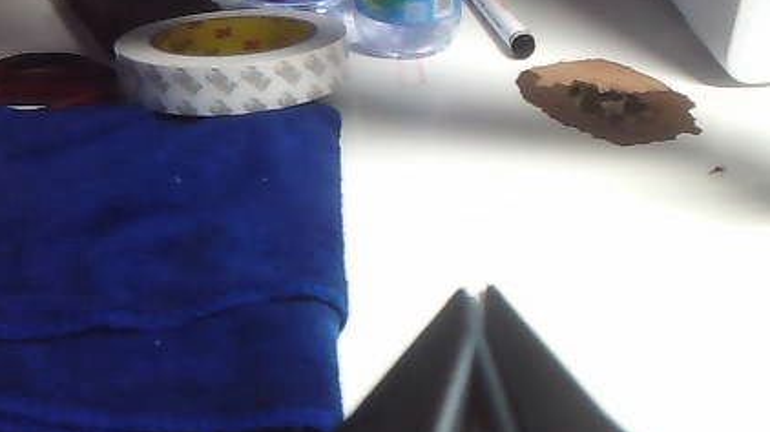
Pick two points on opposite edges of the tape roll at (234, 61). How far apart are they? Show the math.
True size ≈ 10.6 cm
Edge pixels: (119, 74), (344, 51)
Size in pixels = √((344 − 119)² + (74 − 51)²) = 226 px
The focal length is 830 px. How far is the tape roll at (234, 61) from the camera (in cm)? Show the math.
Depth = focal length × true size ÷ size in pixels = 830 × 10.6 ÷ 226 = 38.9 cm
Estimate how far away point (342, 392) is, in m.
0.284
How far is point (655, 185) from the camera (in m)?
0.390
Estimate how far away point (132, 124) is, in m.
0.379
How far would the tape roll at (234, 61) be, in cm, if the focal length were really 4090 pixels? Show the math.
Depth = focal length × true size ÷ size in pixels = 4090 × 10.6 ÷ 226 = 191.8 cm
